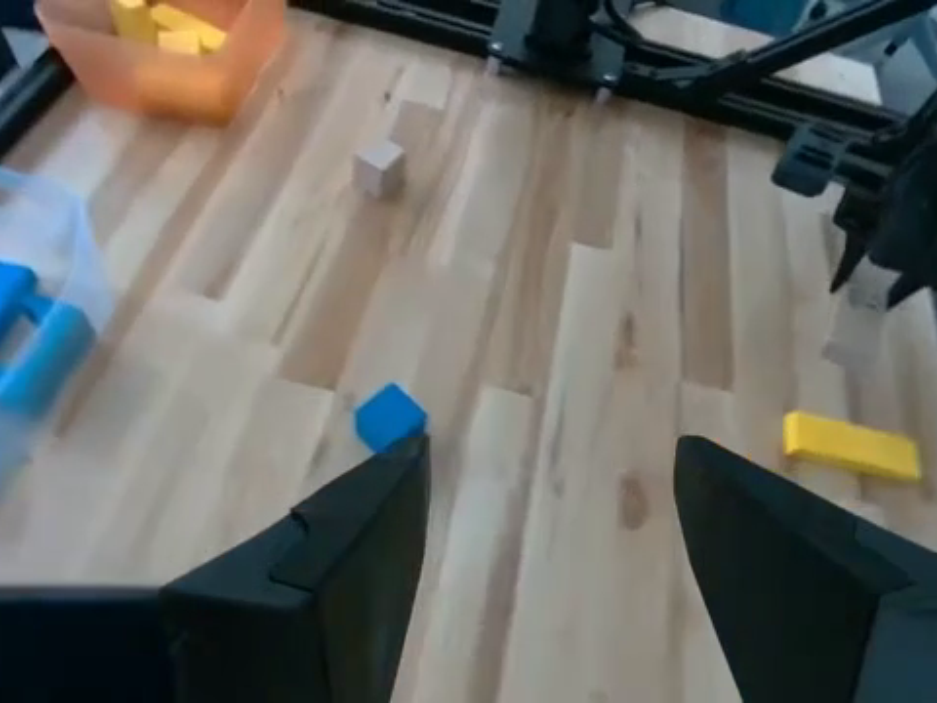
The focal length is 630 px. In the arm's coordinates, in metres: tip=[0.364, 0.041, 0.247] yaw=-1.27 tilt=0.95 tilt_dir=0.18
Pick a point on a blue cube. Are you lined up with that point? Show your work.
Blue cube: at (391, 418)
Where the gripper would land, going straight down: (443, 672)
Error right in the image ≈ -0.039 m
Error up in the image ≈ 0.127 m
Image right, in the arm's axes = (cos(yaw), sin(yaw)) = (cos(-1.27), sin(-1.27)) = (0.296, -0.955)
Image up, in the arm's axes = (-sin(yaw), cos(yaw)) = (0.955, 0.296)
Move = error right × image right + error up × image up = -0.039 × (0.296, -0.955) + 0.127 × (0.955, 0.296) = (0.110, 0.075) m
New position = tip + move = (0.364, 0.041) + (0.110, 0.075) = (0.474, 0.116) m
Length of the move = √(0.110² + 0.075²) = 0.133 m
Lined up (within 0.02 m)? 0.133 ≥ 0.02, so no
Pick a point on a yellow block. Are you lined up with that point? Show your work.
Yellow block: at (834, 442)
Where the gripper would land, going straight down: (443, 672)
Error right in the image ≈ 0.257 m
Error up in the image ≈ 0.143 m
Image right, in the arm's axes = (cos(yaw), sin(yaw)) = (cos(-1.27), sin(-1.27)) = (0.296, -0.955)
Image up, in the arm's axes = (-sin(yaw), cos(yaw)) = (0.955, 0.296)
Move = error right × image right + error up × image up = 0.257 × (0.296, -0.955) + 0.143 × (0.955, 0.296) = (0.213, -0.203) m
New position = tip + move = (0.364, 0.041) + (0.213, -0.203) = (0.577, -0.162) m
Length of the move = √(0.213² + (-0.203)²) = 0.294 m
Lined up (within 0.02 m)? 0.294 ≥ 0.02, so no
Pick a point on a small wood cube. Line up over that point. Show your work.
Small wood cube: at (381, 159)
Where the gripper would land, going straight down: (443, 672)
Error right in the image ≈ -0.066 m
Error up in the image ≈ 0.337 m
Image right, in the arm's axes = (cos(yaw), sin(yaw)) = (cos(-1.27), sin(-1.27)) = (0.296, -0.955)
Image up, in the arm's axes = (-sin(yaw), cos(yaw)) = (0.955, 0.296)
Move = error right × image right + error up × image up = -0.066 × (0.296, -0.955) + 0.337 × (0.955, 0.296) = (0.302, 0.163) m
New position = tip + move = (0.364, 0.041) + (0.302, 0.163) = (0.666, 0.204) m
Length of the move = √(0.302² + 0.163²) = 0.343 m
Lined up already (within 0.02 m)? 0.343 ≥ 0.02, so no
